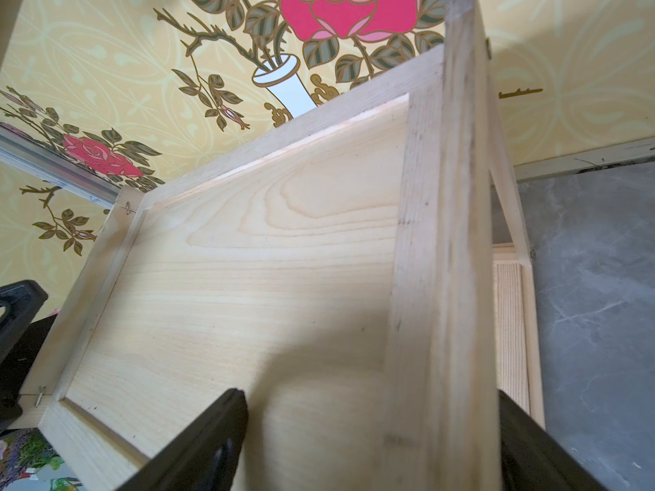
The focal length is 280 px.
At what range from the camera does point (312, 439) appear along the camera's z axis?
0.09 m

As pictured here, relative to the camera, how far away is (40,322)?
0.26 meters

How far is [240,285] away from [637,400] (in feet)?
0.92

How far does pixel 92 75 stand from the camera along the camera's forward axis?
38.7 cm

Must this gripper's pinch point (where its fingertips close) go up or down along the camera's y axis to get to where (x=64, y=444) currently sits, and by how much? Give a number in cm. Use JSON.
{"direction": "down", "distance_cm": 5.5}

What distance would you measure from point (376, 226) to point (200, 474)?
83mm

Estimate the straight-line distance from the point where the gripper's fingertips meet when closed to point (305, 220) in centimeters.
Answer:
7.3

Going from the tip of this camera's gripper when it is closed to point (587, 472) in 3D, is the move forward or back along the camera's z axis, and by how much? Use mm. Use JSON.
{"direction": "back", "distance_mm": 48}

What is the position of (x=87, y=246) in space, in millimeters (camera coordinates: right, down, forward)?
(-490, 3, 635)

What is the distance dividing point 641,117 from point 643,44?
7.1cm

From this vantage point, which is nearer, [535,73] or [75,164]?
[535,73]

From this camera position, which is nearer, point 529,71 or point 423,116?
point 423,116

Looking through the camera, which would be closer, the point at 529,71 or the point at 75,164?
the point at 529,71

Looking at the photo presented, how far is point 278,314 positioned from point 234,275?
0.04 meters

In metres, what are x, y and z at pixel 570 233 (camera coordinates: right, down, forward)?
(0.234, -0.011, 0.239)

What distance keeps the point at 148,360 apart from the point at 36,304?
9.3cm

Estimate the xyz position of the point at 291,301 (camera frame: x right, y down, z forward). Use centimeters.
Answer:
(-1.4, 2.1, 11.4)

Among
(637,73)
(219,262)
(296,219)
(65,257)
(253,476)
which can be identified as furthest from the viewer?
(65,257)

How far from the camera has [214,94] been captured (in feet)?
1.17

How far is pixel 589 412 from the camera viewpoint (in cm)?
18.5

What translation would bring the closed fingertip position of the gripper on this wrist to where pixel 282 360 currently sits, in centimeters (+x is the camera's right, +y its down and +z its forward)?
(-2.8, -1.1, 1.2)

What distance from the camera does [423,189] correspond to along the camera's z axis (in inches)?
3.27

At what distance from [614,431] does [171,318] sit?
1.000ft

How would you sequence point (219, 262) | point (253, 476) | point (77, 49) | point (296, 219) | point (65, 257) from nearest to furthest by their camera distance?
point (253, 476) < point (296, 219) < point (219, 262) < point (77, 49) < point (65, 257)

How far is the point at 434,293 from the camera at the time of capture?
0.07 metres

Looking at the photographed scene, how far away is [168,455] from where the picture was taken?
7.0 cm

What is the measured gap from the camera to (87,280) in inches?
9.98
